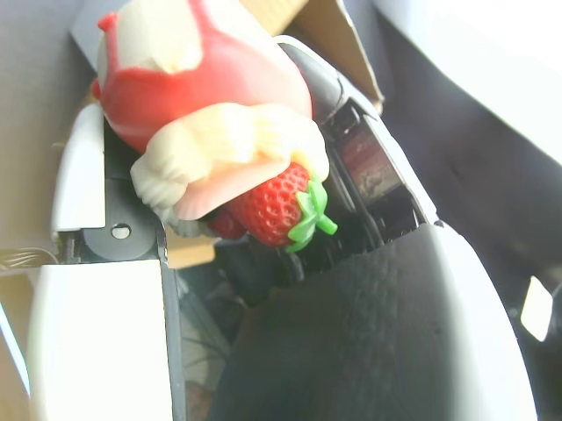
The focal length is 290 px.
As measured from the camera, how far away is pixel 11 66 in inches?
8.50

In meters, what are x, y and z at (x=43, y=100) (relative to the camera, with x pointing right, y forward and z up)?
(-0.227, 0.250, 0.110)

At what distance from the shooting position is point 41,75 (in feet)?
0.769

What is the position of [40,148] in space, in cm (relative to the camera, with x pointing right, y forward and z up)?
(-25.8, 28.2, 7.5)

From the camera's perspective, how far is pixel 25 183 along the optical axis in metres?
0.300

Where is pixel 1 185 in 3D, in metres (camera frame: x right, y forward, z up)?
(-0.302, 0.283, 0.039)

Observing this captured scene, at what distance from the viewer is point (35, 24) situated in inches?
8.10

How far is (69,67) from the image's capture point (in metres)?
0.244

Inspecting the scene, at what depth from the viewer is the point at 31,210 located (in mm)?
329

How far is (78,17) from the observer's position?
216mm

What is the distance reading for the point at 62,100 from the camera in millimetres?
260

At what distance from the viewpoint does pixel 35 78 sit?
0.233m
